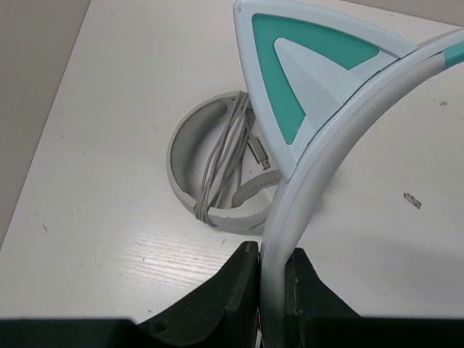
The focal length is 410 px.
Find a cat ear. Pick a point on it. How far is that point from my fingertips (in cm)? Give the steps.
Where the fingertips would meet: at (272, 252), depth ~ 14.9 cm
Cat ear: at (308, 57), depth ~ 12.0 cm
Ahead = object depth - fingertip depth = 12.0 - 14.9 = -2.9 cm
Right of the fingertips ~ 1.2 cm
Down from the fingertips ~ -6.1 cm
Distance = sqrt(ahead**2 + right**2 + down**2) = sqrt((-2.9)**2 + 1.2**2 + (-6.1)**2) = 6.9 cm
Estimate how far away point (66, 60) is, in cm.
60.0
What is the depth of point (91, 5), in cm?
62.4
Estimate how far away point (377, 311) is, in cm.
55.3
